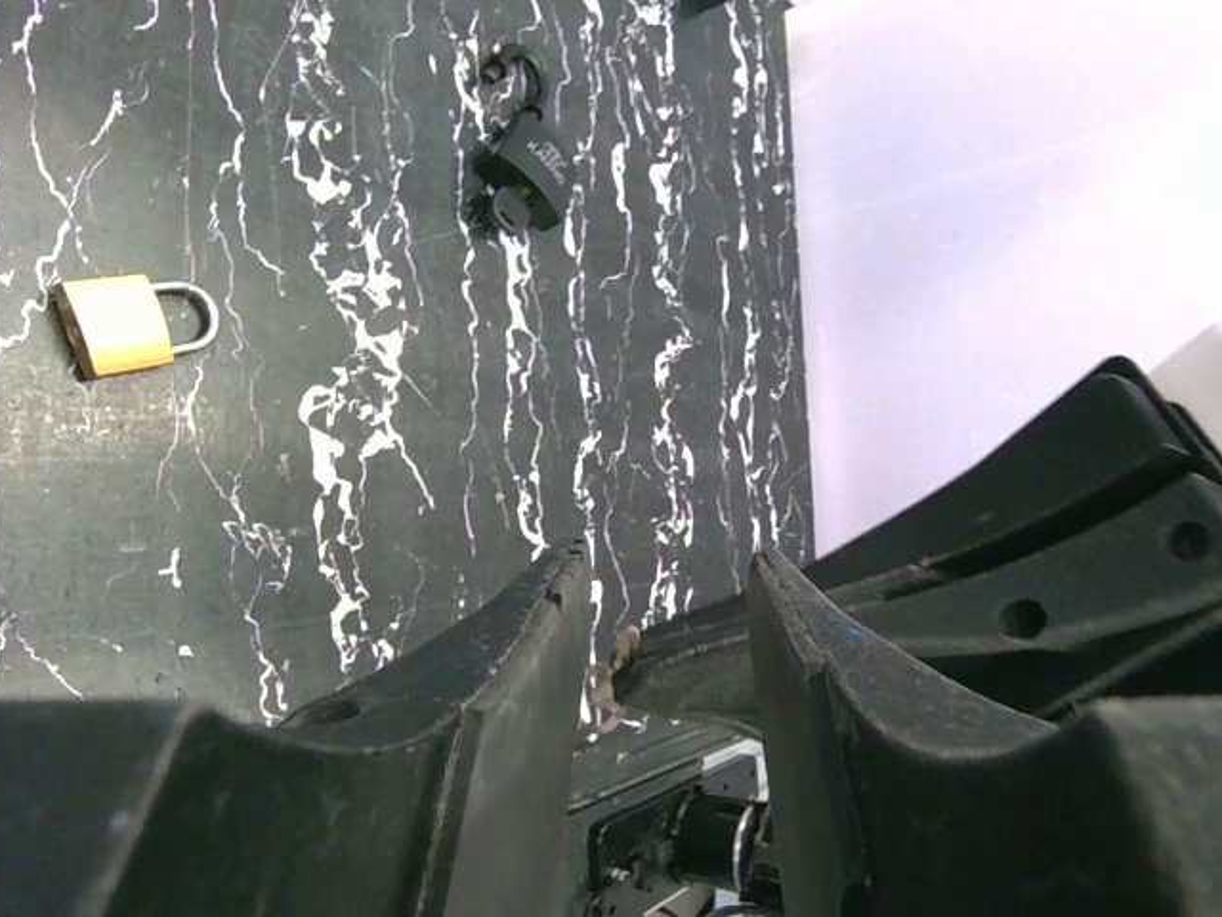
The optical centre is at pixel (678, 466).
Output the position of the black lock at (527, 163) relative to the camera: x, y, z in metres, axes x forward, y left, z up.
0.487, 0.089, 0.179

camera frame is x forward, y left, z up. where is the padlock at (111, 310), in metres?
0.314, 0.218, 0.060

